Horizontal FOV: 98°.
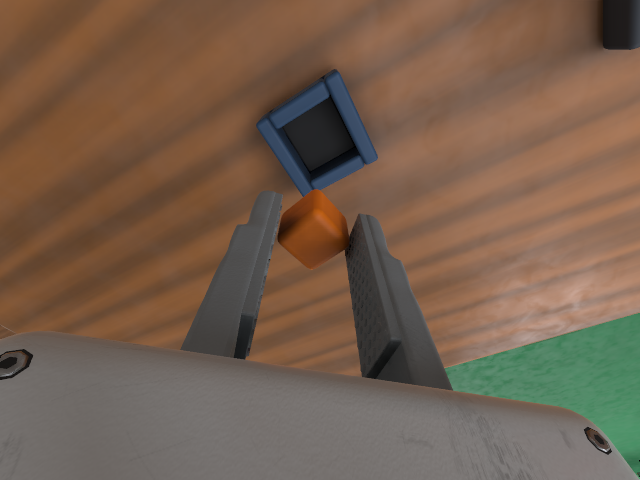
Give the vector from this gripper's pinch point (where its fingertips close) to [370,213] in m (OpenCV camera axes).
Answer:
(0.054, -0.012, 0.143)

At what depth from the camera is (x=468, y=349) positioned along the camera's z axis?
1.382 feet

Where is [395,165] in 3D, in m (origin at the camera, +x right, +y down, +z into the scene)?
(0.070, -0.069, 0.260)

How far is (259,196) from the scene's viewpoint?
0.389 feet

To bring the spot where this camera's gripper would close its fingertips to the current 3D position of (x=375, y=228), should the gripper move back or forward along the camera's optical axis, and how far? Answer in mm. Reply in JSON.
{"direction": "back", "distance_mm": 23}

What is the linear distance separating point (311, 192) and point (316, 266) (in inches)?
1.39

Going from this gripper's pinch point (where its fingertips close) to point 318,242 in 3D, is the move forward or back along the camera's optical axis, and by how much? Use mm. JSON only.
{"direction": "back", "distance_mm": 20}

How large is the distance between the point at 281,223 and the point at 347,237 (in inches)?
1.26

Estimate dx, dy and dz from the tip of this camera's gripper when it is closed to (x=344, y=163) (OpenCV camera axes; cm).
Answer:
(2.2, -4.7, 8.4)

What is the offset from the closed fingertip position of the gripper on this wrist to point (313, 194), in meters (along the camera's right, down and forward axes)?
(-0.001, -0.006, -0.015)

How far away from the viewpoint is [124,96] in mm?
227

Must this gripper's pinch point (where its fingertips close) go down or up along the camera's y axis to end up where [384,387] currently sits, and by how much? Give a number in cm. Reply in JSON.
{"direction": "down", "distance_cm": 4.1}

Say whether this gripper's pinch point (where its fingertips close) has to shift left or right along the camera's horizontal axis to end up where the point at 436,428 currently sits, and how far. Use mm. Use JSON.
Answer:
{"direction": "right", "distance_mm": 21}

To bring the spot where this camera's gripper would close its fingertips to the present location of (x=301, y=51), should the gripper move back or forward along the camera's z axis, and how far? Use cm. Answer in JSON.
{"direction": "forward", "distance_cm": 6.5}

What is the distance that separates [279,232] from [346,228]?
0.105ft

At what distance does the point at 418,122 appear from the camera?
0.239 meters

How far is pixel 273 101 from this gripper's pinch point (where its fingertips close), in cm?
13.4

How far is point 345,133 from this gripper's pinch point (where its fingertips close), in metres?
0.117

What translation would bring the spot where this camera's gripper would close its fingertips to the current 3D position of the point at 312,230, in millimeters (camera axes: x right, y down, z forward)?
(-1, 11, -24)

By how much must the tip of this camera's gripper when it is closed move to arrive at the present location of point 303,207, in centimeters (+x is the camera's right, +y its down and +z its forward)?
(-0.5, 0.0, -1.8)
